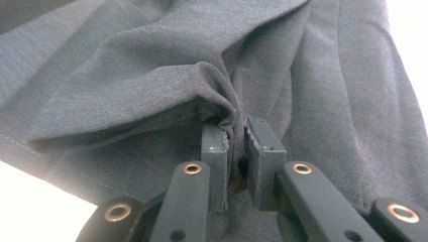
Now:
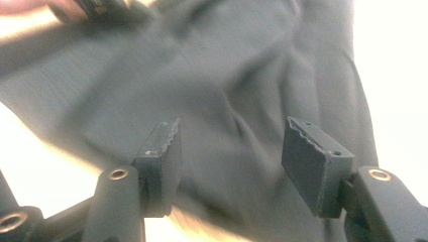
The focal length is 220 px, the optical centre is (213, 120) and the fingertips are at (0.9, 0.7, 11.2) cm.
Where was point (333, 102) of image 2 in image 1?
[363, 85]
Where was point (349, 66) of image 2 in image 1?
[385, 42]
